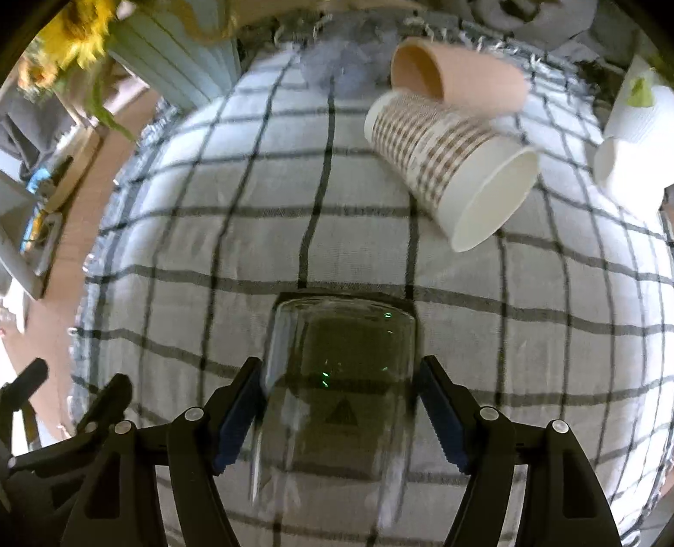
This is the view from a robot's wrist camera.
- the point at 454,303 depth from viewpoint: 0.14 m
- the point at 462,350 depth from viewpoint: 0.13 m
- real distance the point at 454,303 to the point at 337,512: 0.12 m
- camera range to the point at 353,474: 0.08 m
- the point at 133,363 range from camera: 0.15 m
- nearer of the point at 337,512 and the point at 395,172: the point at 337,512
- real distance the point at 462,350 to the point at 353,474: 0.09 m
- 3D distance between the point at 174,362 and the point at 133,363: 0.05 m
